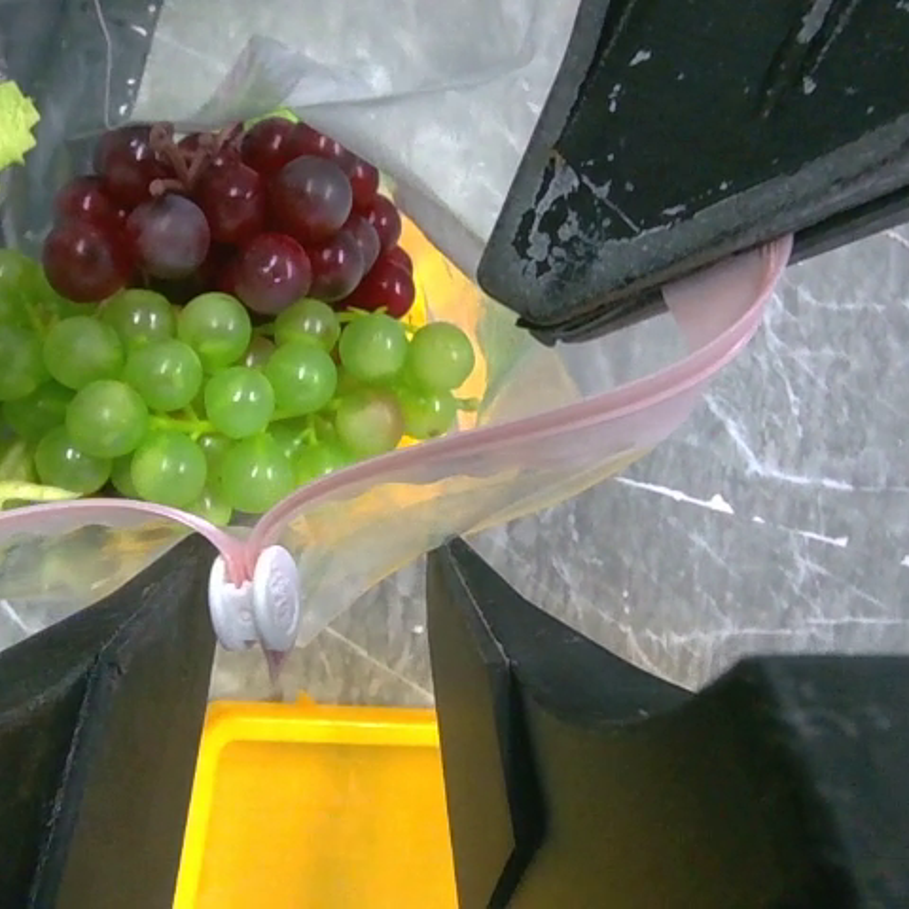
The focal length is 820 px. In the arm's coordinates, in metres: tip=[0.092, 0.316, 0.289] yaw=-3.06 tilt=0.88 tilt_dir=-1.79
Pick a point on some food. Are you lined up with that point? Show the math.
Food: pixel (188, 364)
Where the gripper would land if lowered vertically: (255, 517)
Error right in the image ≈ -0.016 m
Error up in the image ≈ 0.037 m
Image right, in the arm's axes = (cos(yaw), sin(yaw)) = (cos(-3.06), sin(-3.06)) = (-0.997, -0.082)
Image up, in the arm's axes = (-sin(yaw), cos(yaw)) = (0.082, -0.997)
Move = error right * image right + error up * image up = -0.016 * (-0.997, -0.082) + 0.037 * (0.082, -0.997) = (0.019, -0.036) m
Goal = tip + move = (0.092, 0.316) + (0.019, -0.036) = (0.111, 0.280) m
Length of the move = sqrt(0.019^2 + (-0.036)^2) = 0.041 m
Lined up (within 0.02 m)? 0.041 >= 0.02, so no
